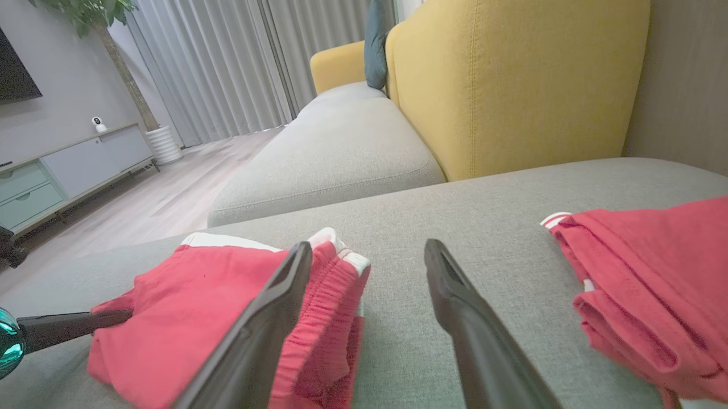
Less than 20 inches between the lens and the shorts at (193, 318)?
Yes.
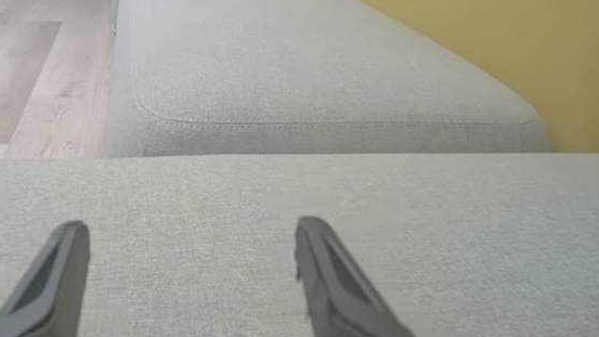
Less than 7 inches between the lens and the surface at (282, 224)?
No.
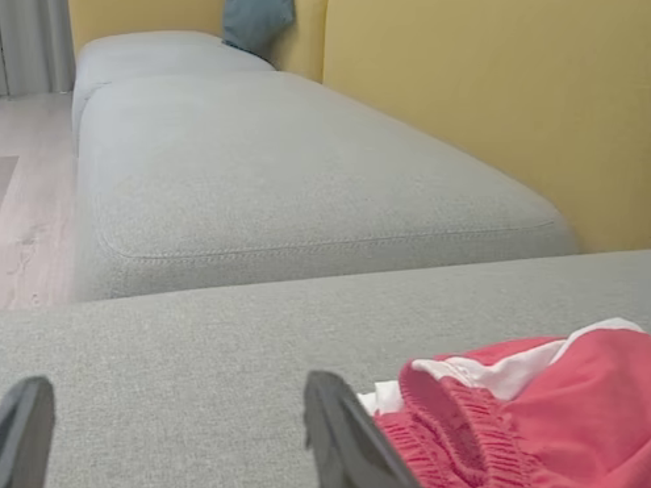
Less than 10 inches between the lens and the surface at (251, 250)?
No.
